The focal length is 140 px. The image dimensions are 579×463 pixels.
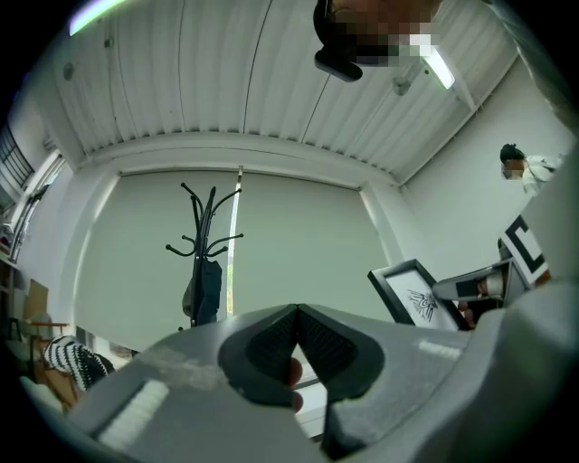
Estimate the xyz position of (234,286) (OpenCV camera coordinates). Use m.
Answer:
(-0.423, 0.377, 0.919)

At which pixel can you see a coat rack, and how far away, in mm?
(203,256), 493 mm

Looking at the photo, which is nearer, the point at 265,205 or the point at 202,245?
the point at 202,245

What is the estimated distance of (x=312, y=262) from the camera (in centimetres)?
117.8

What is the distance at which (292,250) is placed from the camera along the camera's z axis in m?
1.177

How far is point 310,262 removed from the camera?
1.173 metres

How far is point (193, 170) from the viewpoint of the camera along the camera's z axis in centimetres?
128.1

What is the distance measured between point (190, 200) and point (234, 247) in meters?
0.684

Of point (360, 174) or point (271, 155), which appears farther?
point (360, 174)

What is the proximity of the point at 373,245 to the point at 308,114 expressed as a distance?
66.84 inches

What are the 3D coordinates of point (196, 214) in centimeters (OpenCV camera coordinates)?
(-35.7, -7.5, 44.4)

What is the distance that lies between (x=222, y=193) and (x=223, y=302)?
100.2 centimetres

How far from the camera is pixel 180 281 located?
0.806 m

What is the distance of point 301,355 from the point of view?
0.791 m

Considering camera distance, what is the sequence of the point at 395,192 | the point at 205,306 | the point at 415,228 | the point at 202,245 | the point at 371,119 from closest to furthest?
the point at 205,306, the point at 202,245, the point at 371,119, the point at 415,228, the point at 395,192

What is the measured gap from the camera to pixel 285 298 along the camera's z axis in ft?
3.204

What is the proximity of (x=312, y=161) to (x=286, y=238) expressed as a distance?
3.483 ft

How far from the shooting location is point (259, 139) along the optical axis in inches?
53.71
